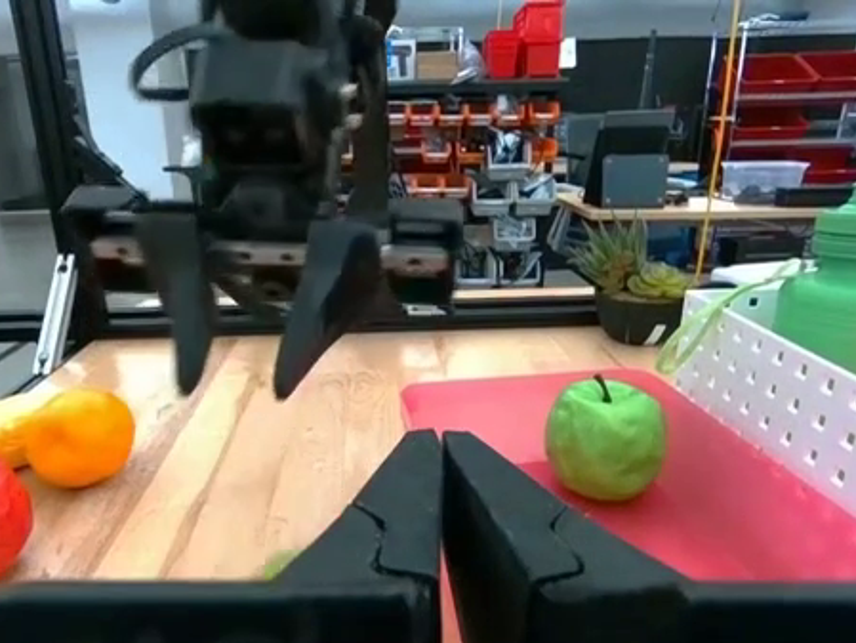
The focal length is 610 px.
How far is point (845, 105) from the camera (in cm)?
357.8
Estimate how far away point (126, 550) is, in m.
0.385
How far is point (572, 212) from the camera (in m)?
2.383
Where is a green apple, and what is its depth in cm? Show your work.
Location: (607, 418)
Edges: (546, 438), (664, 438)
Size in pixels = 664 - 546 = 118 px
True size ≈ 7.2 cm
Depth = focal length · true size / size in pixels = 610 · 7.2 / 118 = 37.2 cm
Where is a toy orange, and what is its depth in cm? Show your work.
Location: (81, 432)
Edges: (81, 390), (81, 487)
Size in pixels = 487 - 390 = 97 px
True size ≈ 6.9 cm
Depth = focal length · true size / size in pixels = 610 · 6.9 / 97 = 43.4 cm
